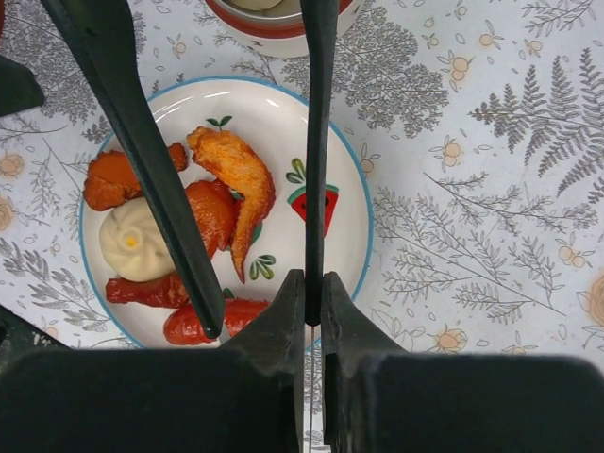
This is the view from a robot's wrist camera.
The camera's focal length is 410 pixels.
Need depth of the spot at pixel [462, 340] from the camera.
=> Approximately 28.2 cm.
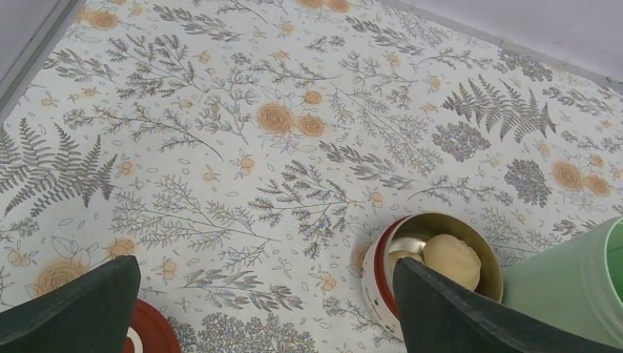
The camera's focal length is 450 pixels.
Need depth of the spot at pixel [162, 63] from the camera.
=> Approximately 48.7 cm.
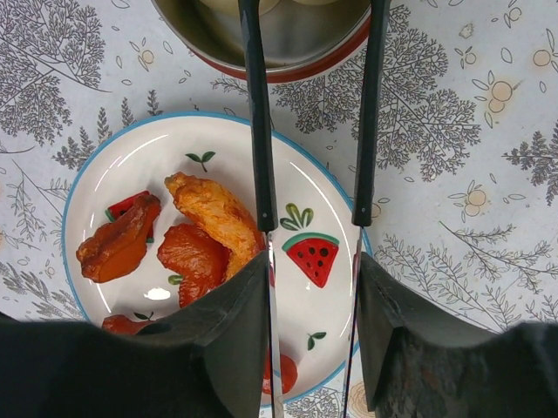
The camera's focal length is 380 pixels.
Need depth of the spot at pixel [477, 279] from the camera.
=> Approximately 22.4 cm.
